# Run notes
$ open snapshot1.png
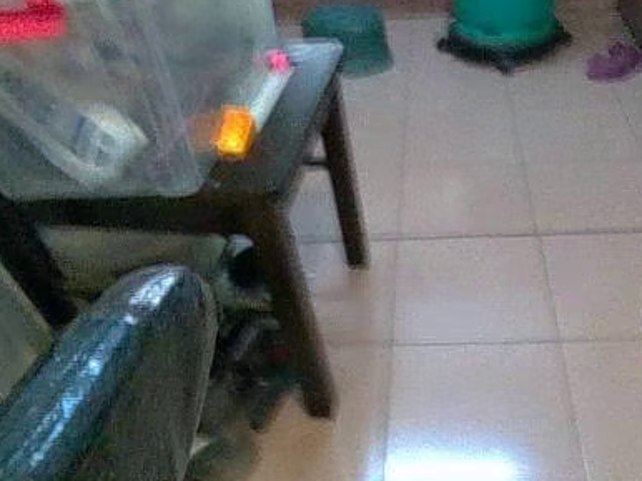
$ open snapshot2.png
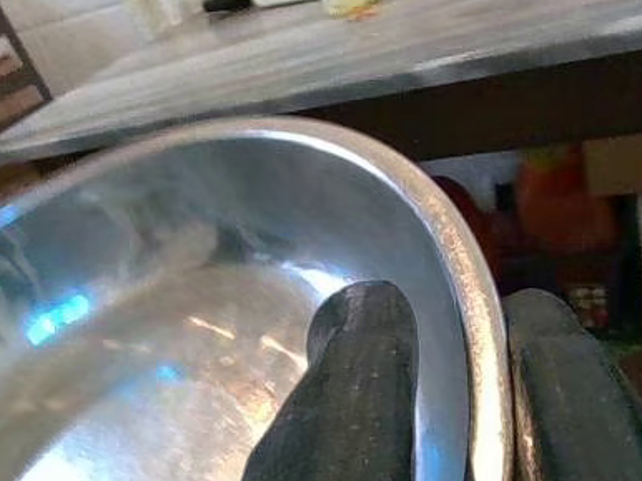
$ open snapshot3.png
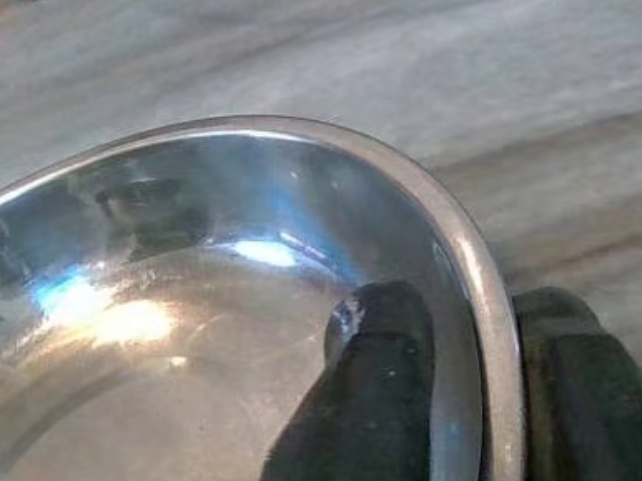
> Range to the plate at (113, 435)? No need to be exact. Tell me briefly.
Close to 0.15 meters.
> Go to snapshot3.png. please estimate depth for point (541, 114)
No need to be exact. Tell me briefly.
Looks like 0.14 meters.
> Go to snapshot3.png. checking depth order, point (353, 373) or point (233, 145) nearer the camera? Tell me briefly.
point (353, 373)
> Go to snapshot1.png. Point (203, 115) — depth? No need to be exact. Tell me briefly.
About 0.75 meters from the camera.
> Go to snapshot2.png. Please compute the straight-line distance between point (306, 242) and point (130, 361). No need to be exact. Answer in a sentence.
My estimate is 0.06 meters.
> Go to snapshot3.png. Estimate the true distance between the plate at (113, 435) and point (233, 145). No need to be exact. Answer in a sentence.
My estimate is 0.07 meters.
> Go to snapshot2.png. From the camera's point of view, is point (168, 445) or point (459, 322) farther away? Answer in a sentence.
I'd go with point (168, 445).
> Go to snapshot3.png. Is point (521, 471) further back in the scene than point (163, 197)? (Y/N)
N
